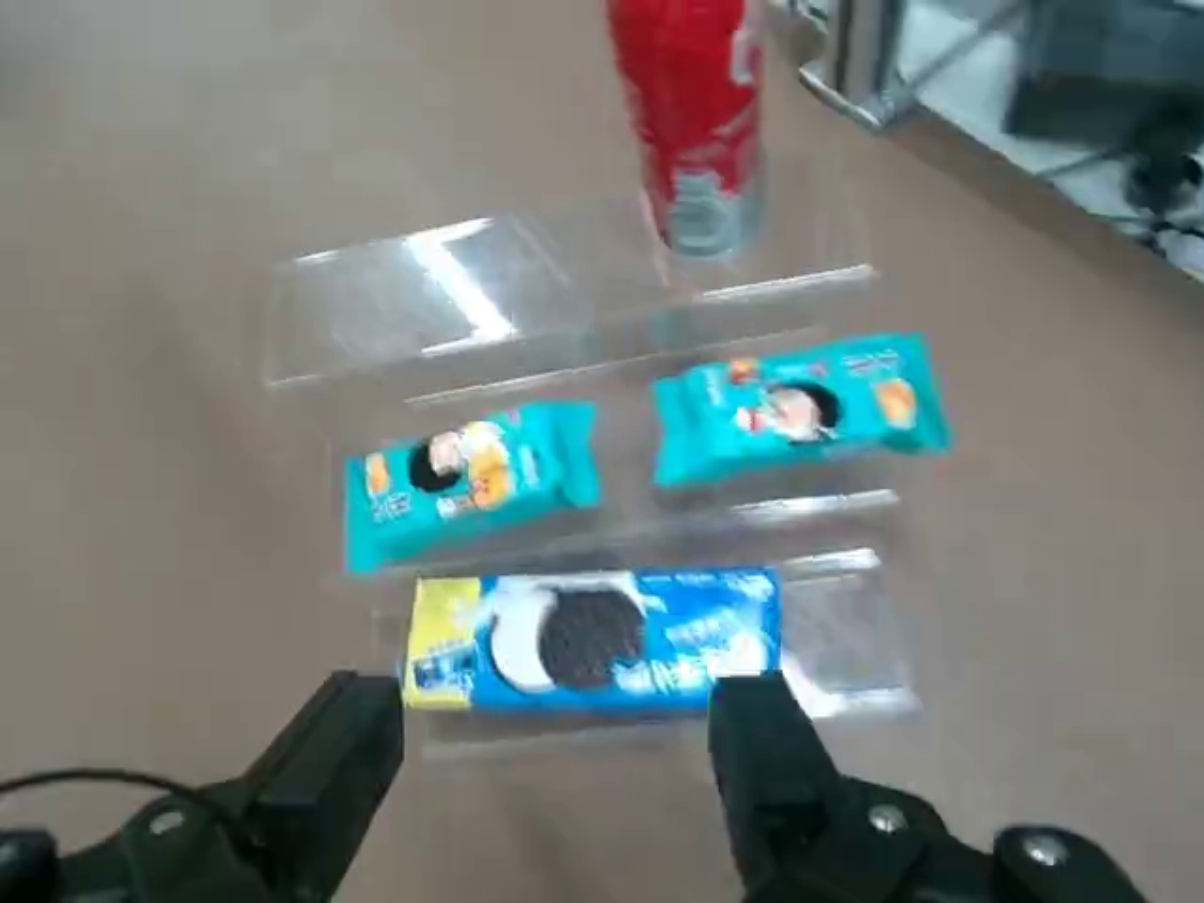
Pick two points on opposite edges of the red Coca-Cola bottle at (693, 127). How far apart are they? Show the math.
Real size ~ 4.6 cm
Edge pixels: (636, 127), (759, 127)
Apparent size = 759 - 636 = 123 px
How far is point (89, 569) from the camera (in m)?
0.511
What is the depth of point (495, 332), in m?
0.337
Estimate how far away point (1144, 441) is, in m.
0.402
